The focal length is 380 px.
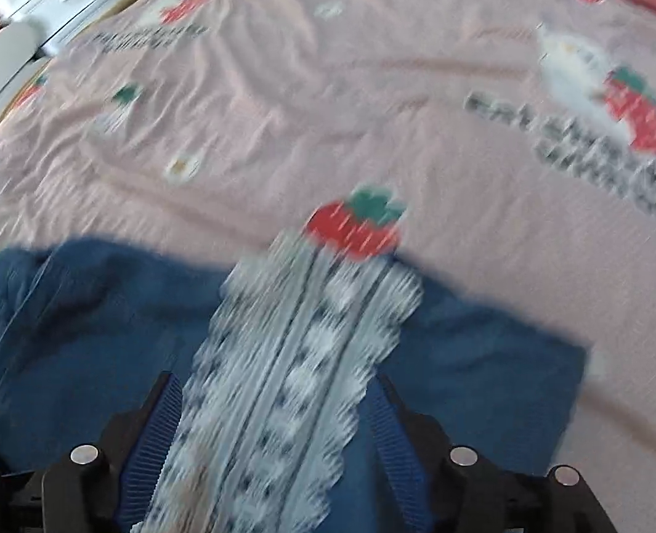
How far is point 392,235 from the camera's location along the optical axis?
0.712ft

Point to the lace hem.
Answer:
(277, 392)

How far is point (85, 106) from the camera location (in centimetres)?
33.9

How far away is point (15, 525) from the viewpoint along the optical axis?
0.046 meters

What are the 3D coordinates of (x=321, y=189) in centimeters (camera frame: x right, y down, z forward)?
(-0.3, -4.9, 24.0)

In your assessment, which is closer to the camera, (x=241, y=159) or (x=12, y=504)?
(x=12, y=504)

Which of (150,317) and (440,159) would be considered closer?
(150,317)

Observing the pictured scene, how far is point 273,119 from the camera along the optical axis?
0.276 m

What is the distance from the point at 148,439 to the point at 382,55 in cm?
32.4

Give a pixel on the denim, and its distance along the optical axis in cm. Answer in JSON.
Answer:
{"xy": [73, 330], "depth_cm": 18.0}

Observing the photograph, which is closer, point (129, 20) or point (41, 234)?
point (41, 234)

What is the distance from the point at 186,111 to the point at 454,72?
0.234 m

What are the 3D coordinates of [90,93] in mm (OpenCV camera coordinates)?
(-285, -223, 367)

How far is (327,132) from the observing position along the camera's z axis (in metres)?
0.260

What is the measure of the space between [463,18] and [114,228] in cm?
37.7

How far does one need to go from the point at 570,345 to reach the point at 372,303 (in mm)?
100

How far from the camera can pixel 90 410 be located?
173 millimetres

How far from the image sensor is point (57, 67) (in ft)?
1.415

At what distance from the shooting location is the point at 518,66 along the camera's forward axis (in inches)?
10.24
